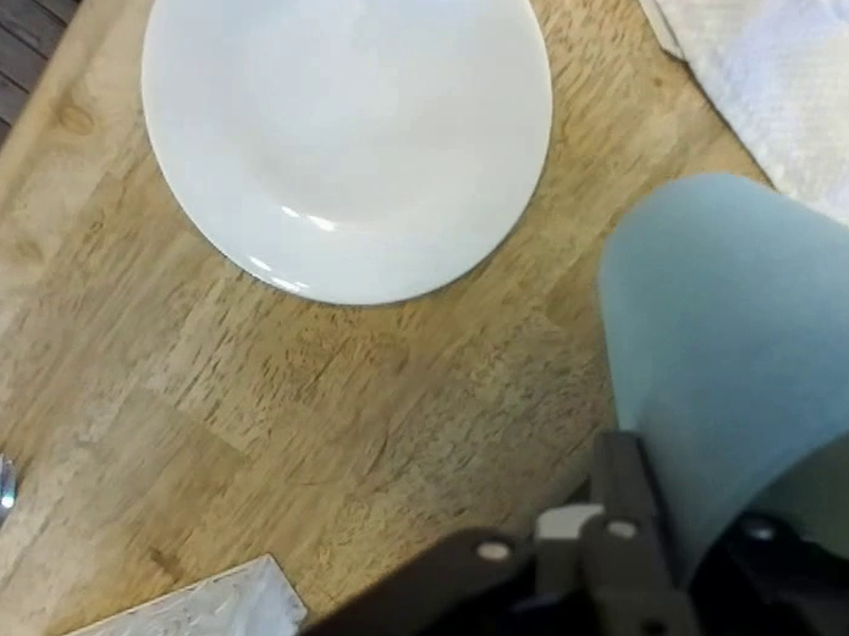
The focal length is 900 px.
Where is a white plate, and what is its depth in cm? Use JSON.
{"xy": [348, 88], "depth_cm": 39.2}
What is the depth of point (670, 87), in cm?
38.9
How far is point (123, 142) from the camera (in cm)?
40.5
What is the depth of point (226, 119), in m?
0.398
